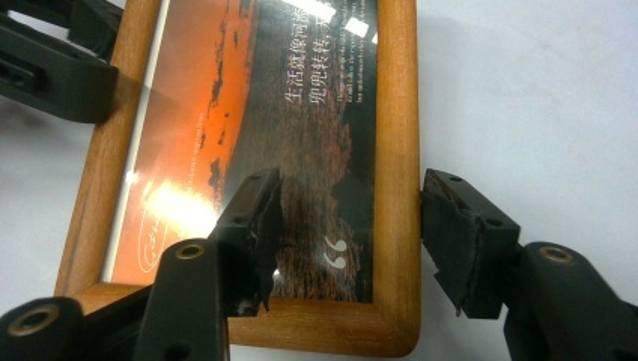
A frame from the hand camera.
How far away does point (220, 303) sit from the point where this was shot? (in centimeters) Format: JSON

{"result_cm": 5.3}

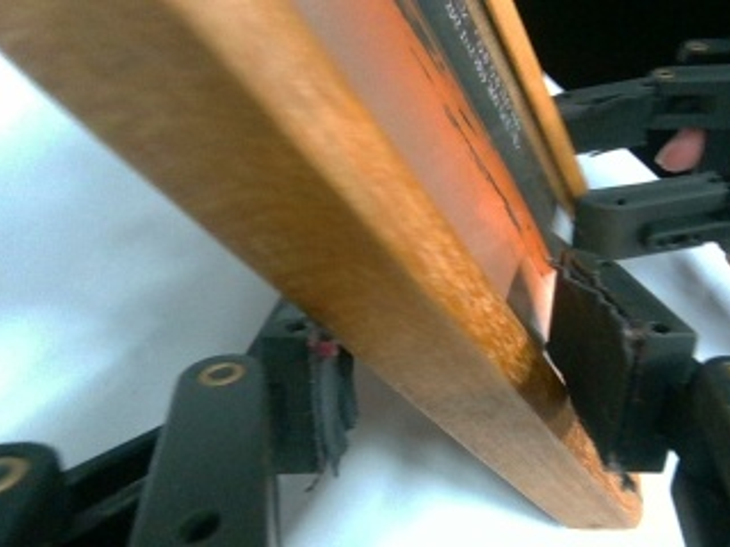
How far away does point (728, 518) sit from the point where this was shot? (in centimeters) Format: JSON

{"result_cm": 5.9}

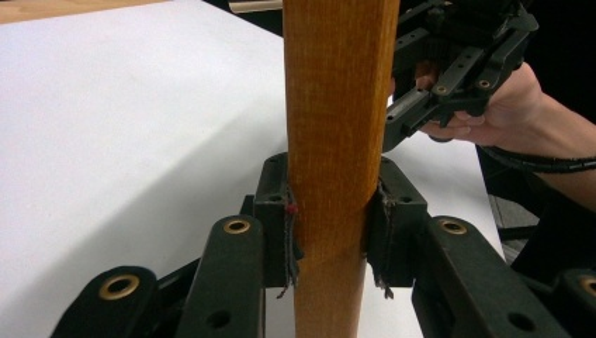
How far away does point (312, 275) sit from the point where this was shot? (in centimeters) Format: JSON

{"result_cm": 9.4}

